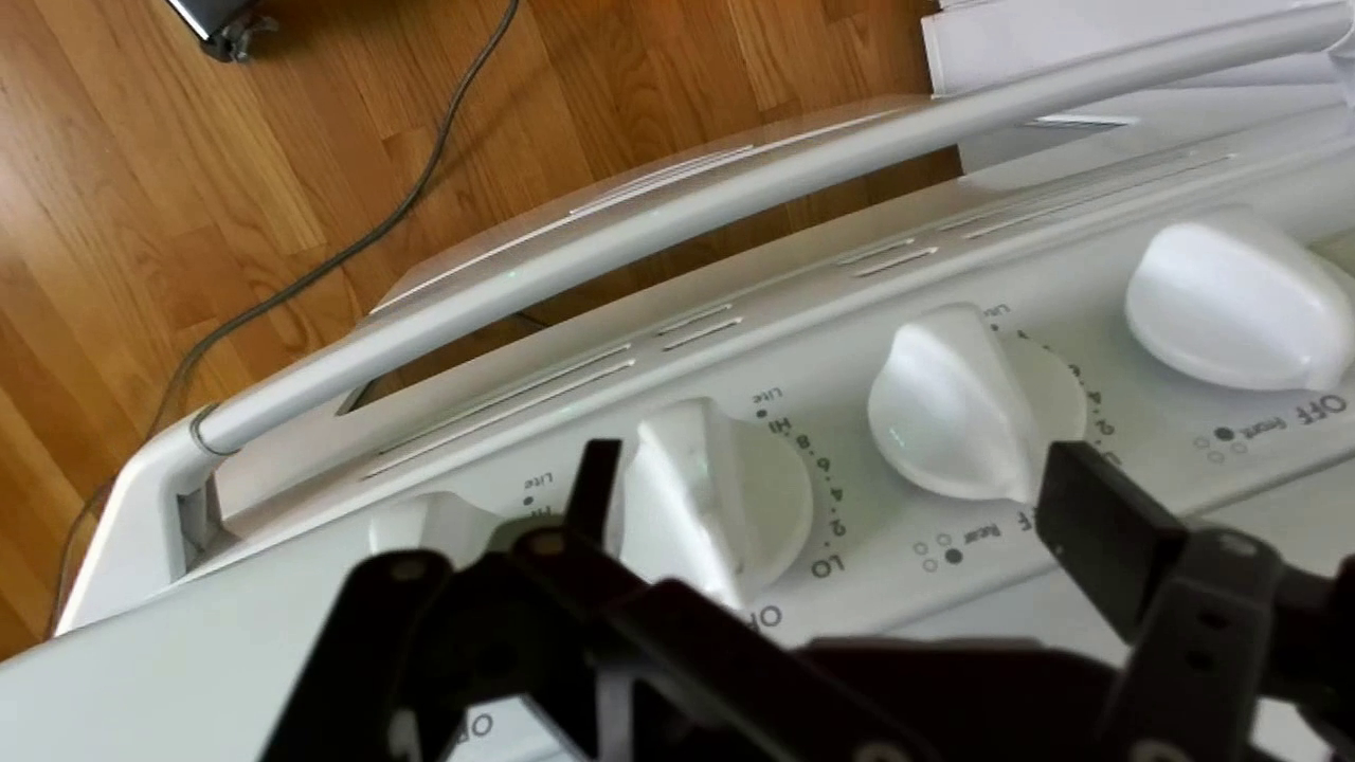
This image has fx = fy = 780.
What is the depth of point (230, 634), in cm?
21.2
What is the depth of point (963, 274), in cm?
25.5
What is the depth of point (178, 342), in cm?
102.7
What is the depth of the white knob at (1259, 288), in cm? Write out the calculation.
True span ~ 3.7 cm
Opposite edges: (1199, 378), (1293, 240)
Apparent span = sqrt((1293 - 1199)**2 + (378 - 240)**2) = 167 px
Distance from the camera = focal length * true span / apparent span = 780 * 3.7 / 167 = 17.3 cm
